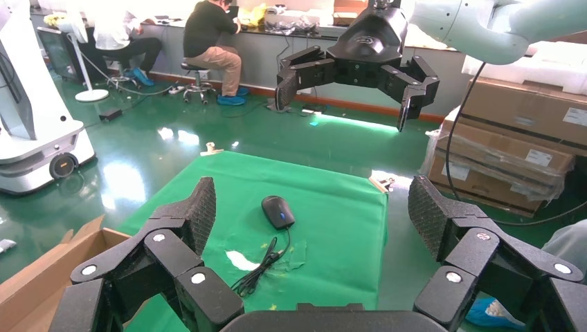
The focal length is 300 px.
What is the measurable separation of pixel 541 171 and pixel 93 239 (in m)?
2.063

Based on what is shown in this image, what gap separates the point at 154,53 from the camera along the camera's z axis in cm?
379.7

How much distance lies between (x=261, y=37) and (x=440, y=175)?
2396mm

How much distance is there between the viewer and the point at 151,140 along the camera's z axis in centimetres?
268.0

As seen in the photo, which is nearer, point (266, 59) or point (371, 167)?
point (371, 167)

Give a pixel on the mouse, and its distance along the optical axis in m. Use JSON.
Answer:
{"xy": [277, 210], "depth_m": 0.734}

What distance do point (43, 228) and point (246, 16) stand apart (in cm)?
272.0

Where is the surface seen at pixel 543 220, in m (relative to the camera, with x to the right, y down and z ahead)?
(1.520, 0.309, 1.819)

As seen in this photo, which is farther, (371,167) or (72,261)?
(371,167)

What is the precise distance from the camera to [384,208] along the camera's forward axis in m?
0.801

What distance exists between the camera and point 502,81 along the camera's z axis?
1.644 m

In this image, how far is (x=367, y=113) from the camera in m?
3.293

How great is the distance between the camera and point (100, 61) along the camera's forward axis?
148.11 inches

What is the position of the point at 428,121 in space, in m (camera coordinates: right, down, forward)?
(1.390, -0.500, 3.108)

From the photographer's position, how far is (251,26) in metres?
3.298

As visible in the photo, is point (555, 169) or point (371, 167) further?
point (371, 167)

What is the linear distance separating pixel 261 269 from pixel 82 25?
412.0 centimetres

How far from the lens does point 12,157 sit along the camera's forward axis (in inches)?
71.18
